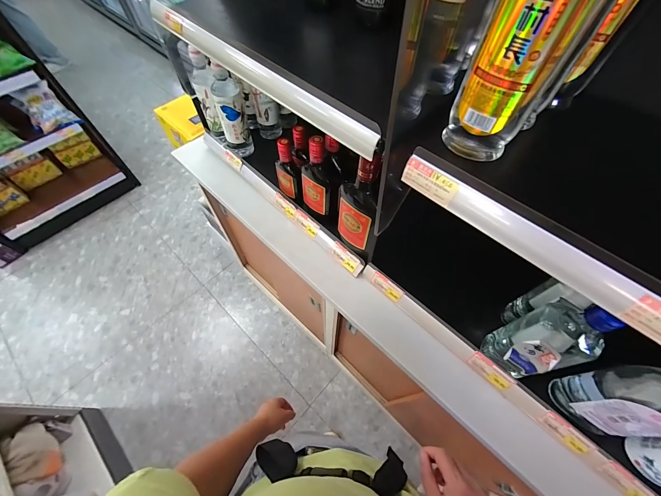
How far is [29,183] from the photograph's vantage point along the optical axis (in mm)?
1648

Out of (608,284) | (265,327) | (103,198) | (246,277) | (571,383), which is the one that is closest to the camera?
(608,284)

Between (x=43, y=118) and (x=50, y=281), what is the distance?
0.837 metres

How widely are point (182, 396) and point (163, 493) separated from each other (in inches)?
46.49

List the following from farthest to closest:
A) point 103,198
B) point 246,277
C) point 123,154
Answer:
point 123,154
point 103,198
point 246,277

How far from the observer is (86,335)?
1302 millimetres

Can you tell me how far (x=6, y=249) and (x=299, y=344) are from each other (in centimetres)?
161.1

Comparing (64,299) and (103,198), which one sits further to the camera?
(103,198)

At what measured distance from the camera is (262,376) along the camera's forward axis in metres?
1.228

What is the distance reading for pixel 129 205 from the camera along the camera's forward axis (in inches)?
69.87

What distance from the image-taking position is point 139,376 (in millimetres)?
1213

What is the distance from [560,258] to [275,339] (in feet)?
3.948

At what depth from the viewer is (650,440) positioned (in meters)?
0.396

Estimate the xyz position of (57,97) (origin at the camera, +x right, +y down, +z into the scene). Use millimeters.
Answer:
(-1420, -784, 1455)

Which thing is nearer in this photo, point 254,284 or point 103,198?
point 254,284

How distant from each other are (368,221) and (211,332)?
1133mm

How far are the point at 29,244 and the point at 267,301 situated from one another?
1.346 metres

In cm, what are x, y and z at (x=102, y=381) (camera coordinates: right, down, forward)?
(-97.6, 57.1, 119.6)

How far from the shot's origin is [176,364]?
1258 mm

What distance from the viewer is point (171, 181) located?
1.837 meters

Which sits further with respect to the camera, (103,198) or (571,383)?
(103,198)

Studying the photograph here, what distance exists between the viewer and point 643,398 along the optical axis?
0.367 m

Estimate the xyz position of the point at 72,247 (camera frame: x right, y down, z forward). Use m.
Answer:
(-1.447, -0.002, 1.572)
